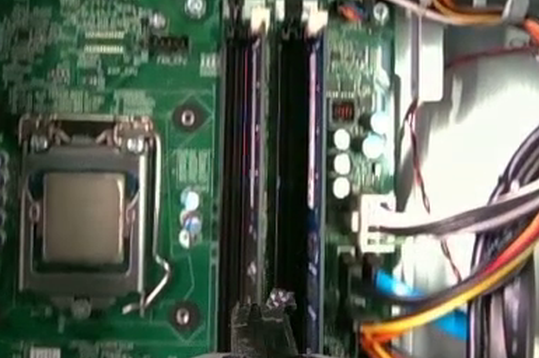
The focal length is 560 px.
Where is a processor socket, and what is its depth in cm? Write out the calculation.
Position in the image: (84, 221)
Endpoints: (82, 265), (85, 172)
Apparent size = sqrt((85 - 82)**2 + (265 - 172)**2) = 93 px
True size ~ 3.4 cm
Distance = focal length * true size / apparent size = 560 * 3.4 / 93 = 20.5 cm
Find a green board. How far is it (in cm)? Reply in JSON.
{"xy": [60, 46], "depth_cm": 21.3}
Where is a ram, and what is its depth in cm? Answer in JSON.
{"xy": [296, 171], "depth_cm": 20.5}
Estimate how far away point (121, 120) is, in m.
0.209
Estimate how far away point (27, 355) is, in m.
0.206
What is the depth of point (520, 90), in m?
0.234
